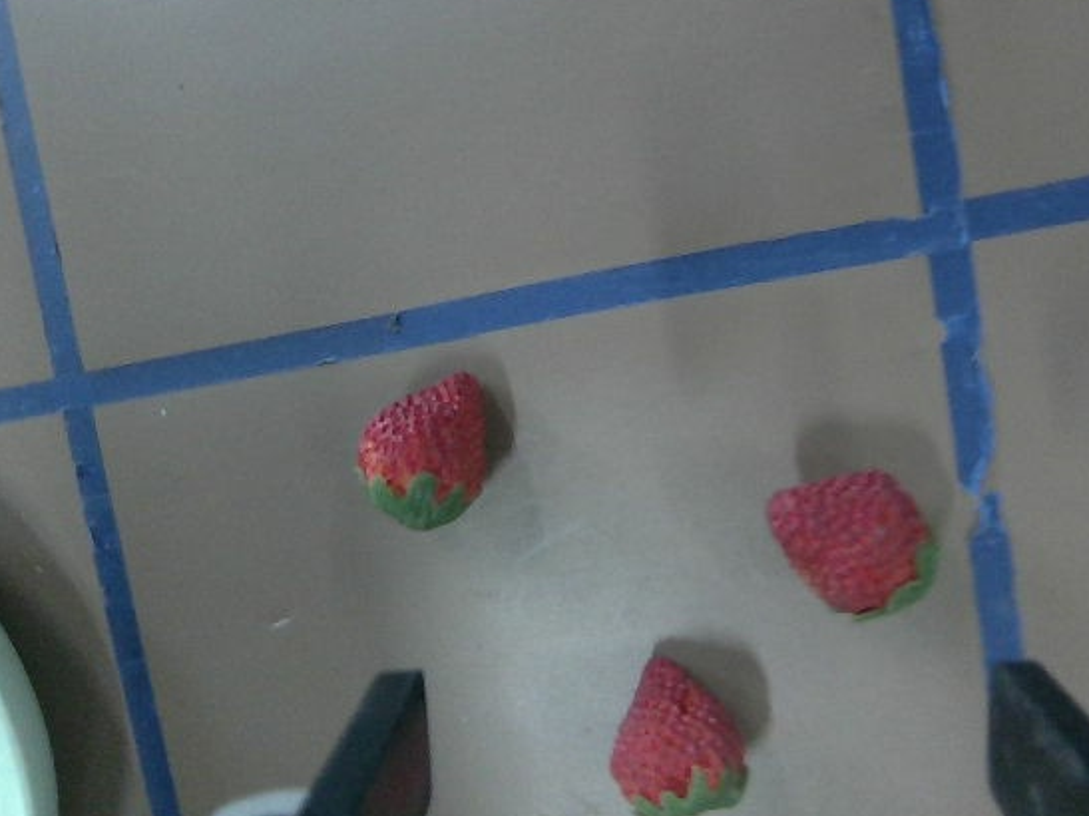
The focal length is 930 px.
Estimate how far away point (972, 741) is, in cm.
22.6
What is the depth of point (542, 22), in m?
0.225
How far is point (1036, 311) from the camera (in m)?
0.212
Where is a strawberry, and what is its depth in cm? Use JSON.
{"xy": [679, 745], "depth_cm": 21.4}
